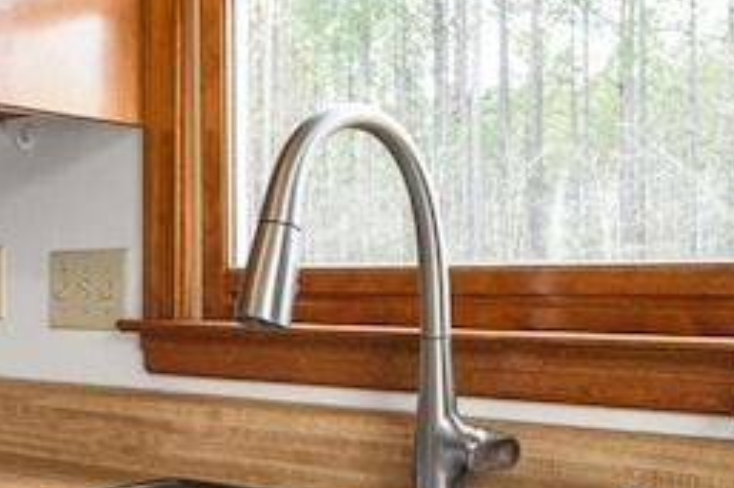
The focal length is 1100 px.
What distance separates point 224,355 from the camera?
4.33 ft

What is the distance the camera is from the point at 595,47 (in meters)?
1.19

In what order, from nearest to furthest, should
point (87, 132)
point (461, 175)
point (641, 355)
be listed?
1. point (641, 355)
2. point (461, 175)
3. point (87, 132)

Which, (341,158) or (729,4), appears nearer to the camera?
(729,4)

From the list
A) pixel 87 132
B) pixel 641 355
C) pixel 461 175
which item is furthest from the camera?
pixel 87 132

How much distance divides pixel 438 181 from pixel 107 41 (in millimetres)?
457

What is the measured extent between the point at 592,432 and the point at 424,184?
0.94 feet

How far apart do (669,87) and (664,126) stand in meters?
0.04

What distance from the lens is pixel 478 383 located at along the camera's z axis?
1.15 meters

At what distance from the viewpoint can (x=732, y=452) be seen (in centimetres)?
100

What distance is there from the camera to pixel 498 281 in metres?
1.19

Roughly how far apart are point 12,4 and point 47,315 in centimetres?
46

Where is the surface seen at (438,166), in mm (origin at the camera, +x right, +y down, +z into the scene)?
(77, -86, 1272)

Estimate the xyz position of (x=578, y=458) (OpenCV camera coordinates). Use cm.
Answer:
(20, 20, 107)

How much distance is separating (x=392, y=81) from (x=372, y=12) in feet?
0.29

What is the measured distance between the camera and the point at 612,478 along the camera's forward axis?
105 cm

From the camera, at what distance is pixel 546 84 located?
1214 mm

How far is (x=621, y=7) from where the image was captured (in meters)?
1.18

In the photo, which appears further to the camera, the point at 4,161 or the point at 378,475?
the point at 4,161

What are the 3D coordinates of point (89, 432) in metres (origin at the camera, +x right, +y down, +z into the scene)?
(-0.36, 0.25, 1.39)

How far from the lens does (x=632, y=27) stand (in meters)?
1.17

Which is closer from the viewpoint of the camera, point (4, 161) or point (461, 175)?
point (461, 175)

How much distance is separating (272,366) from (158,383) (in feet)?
0.64
